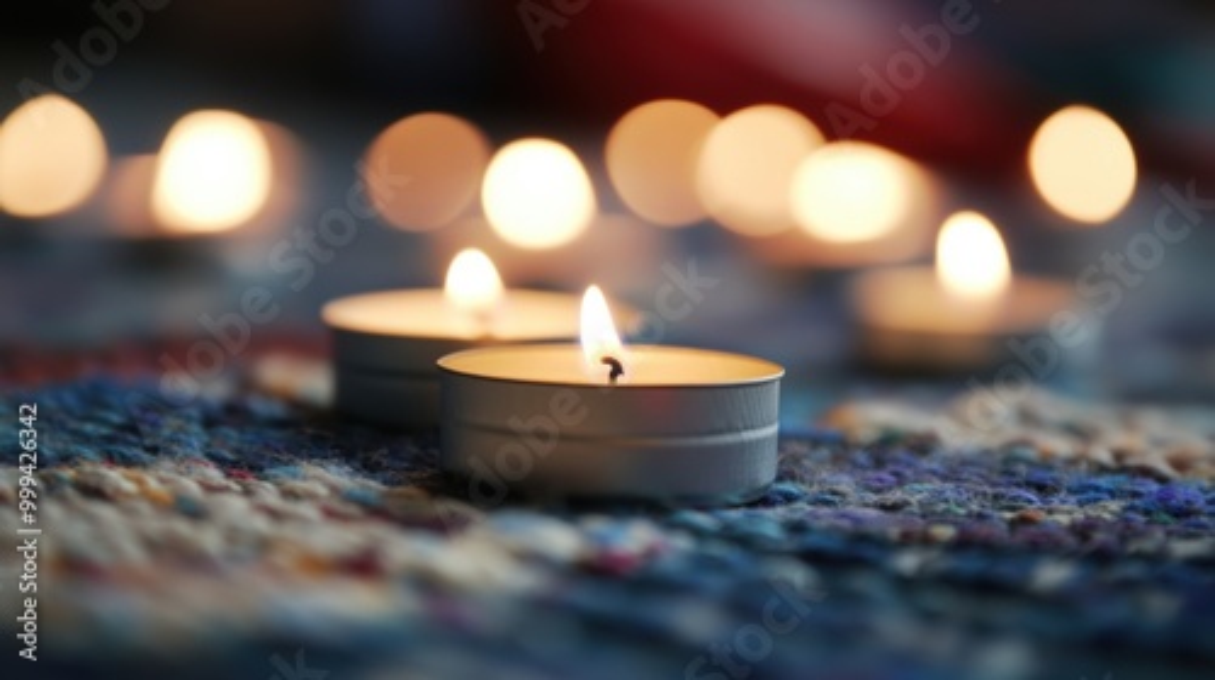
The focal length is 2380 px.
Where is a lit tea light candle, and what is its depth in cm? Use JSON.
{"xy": [611, 418], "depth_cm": 25.7}
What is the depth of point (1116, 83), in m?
0.569
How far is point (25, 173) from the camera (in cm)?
54.6
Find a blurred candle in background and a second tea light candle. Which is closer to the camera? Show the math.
Blurred candle in background: pixel (953, 304), depth ≈ 39.3 cm
Second tea light candle: pixel (428, 333), depth ≈ 29.8 cm
Compare the depths: 29.8 < 39.3
Closer to the camera: second tea light candle
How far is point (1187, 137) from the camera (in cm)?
55.8
